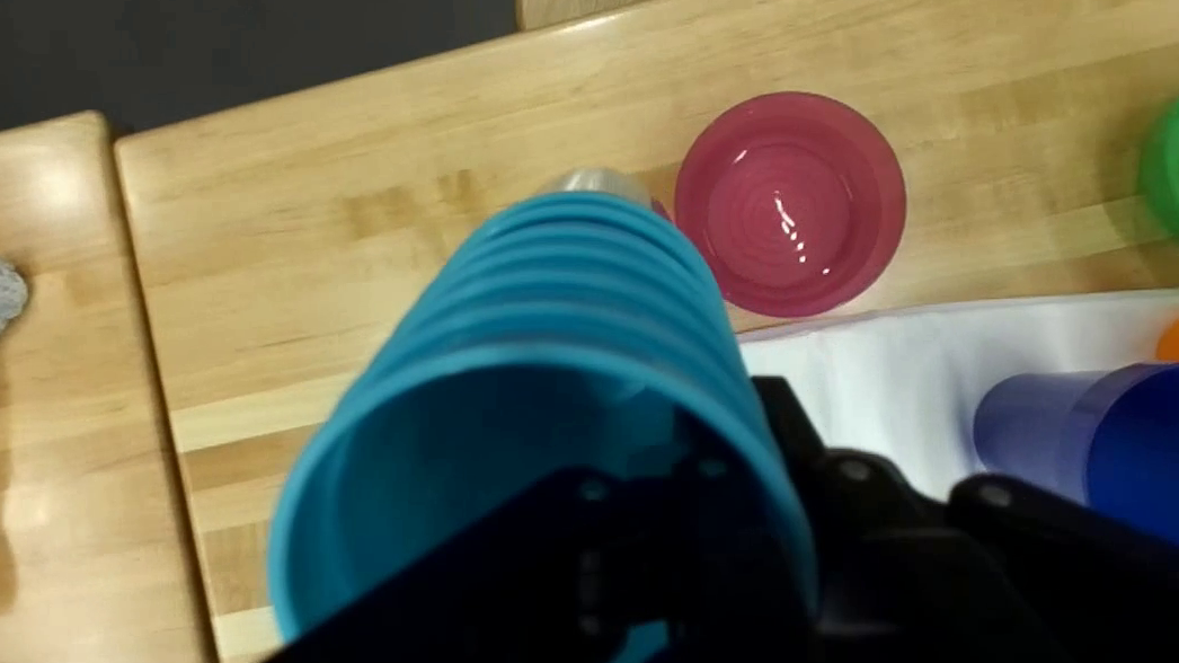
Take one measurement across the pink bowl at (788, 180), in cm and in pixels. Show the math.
True size ~ 12.3 cm
Opposite edges: (734, 108), (854, 296)
Size in pixels = sqrt((854 - 734)**2 + (296 - 108)**2) = 223 px
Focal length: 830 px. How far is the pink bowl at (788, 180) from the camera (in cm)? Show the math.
Distance from the camera = focal length * true size / size in pixels = 830 * 12.3 / 223 = 45.8 cm
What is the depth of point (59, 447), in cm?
53.7
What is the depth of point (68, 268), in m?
0.536
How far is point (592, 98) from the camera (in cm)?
50.4
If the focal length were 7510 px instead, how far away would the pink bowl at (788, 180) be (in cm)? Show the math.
Distance from the camera = focal length * true size / size in pixels = 7510 * 12.3 / 223 = 414.2 cm
